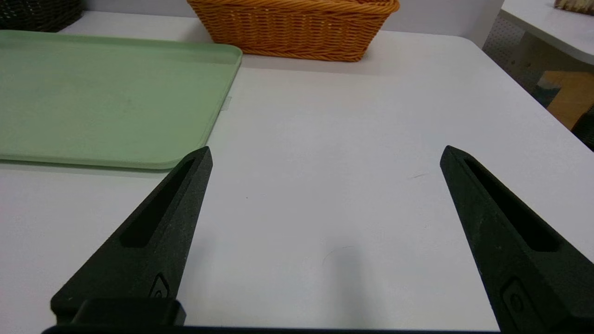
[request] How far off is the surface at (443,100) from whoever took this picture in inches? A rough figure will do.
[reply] 15
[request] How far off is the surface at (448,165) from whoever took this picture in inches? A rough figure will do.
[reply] 5
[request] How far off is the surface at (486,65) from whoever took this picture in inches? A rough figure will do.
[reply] 19
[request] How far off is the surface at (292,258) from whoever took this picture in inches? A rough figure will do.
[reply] 8
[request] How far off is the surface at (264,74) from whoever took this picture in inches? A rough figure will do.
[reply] 16
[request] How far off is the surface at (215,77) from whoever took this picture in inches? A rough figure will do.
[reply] 15
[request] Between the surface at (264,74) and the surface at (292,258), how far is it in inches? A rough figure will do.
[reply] 11
